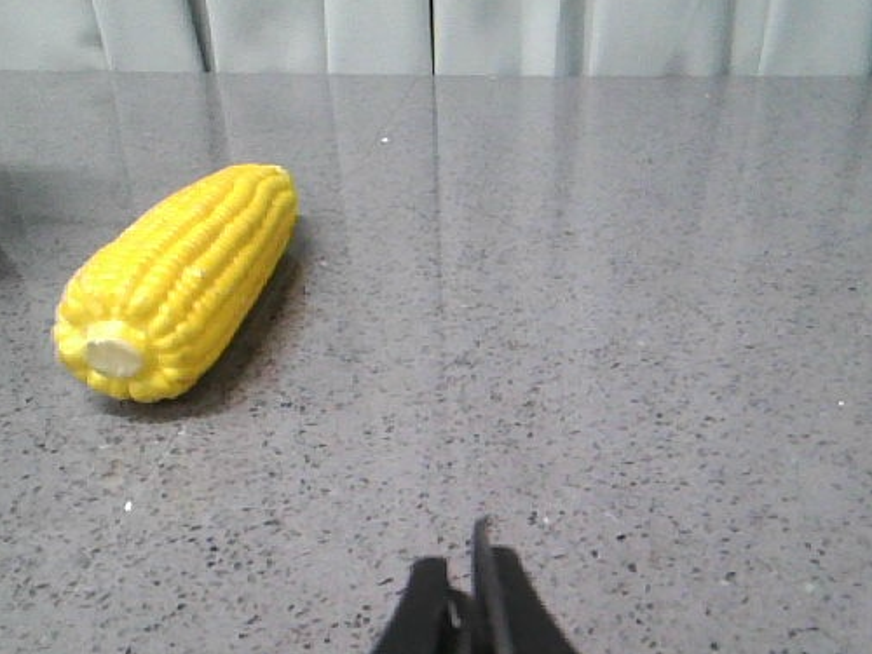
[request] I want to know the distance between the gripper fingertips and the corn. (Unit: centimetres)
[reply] ~18.1 centimetres
